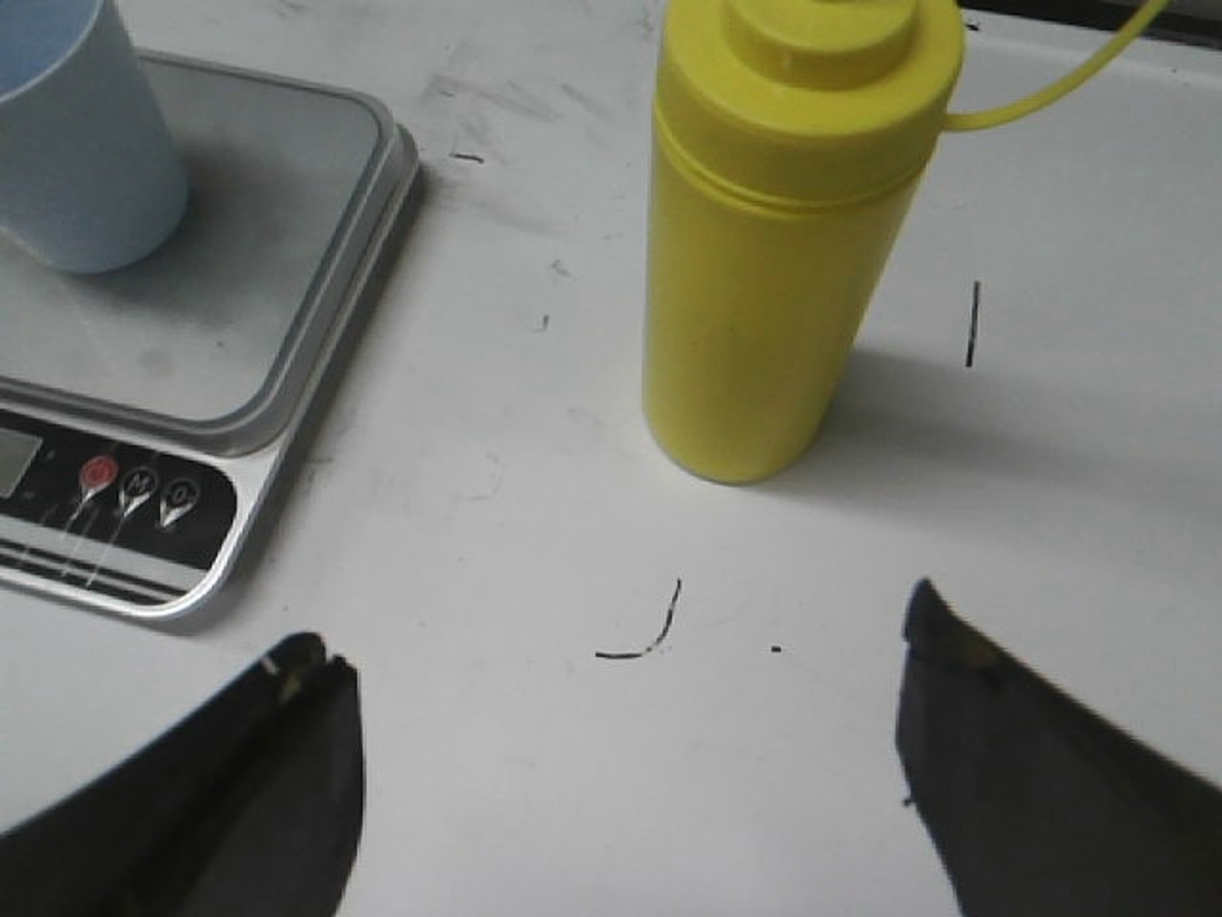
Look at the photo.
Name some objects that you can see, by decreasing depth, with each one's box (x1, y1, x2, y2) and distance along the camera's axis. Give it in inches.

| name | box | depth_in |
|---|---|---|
| silver digital kitchen scale | [0, 55, 418, 619] | 11.8 |
| light blue cup | [0, 0, 189, 273] | 11.0 |
| yellow squeeze bottle | [643, 0, 1167, 483] | 7.2 |

